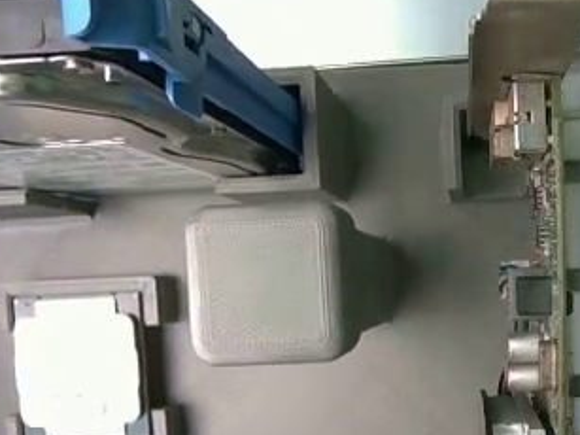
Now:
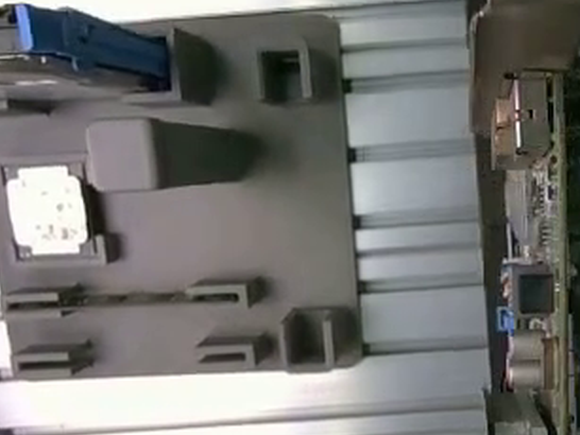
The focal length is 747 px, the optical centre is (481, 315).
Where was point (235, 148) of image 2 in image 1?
[389, 268]
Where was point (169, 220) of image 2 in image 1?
[271, 383]
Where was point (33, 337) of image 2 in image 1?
out of view
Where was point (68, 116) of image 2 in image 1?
[123, 219]
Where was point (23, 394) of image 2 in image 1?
out of view
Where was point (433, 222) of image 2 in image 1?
out of view
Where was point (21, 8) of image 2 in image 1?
out of view
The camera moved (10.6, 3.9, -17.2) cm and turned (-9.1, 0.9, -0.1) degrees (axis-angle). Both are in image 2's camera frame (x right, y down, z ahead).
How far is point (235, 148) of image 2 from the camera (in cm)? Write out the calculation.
In image 1: (389, 268)
Lens distortion: small
Without the rotation = (389, 268) rotated by (9.1, -0.9, 0.1) degrees = (375, 146)
Parallax in x = 375 - 235 = 140 px
Pixels from centre = 375 - 481 = -106 px
Depth = (focal length * move right - pixels from centre * move ahead) / parallax = (747 * 10.6 - (-106) * (-17.2)) / 140 = (7918.2 - 1823.2) / 140 = 6095 / 140 = 43.5 cm
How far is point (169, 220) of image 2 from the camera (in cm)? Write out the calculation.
In image 1: (271, 383)
Lens distortion: small
Without the rotation = (271, 383) rotated by (9.1, -0.9, 0.1) degrees = (259, 264)
Parallax in x = 259 - 169 = 90 px
Pixels from centre = 259 - 481 = -222 px
Depth = (focal length * move right - pixels from centre * move ahead) / parallax = (747 * 10.6 - (-222) * (-17.2)) / 90 = (7918.2 - 3818.4) / 90 = 4099.8 / 90 = 45.6 cm
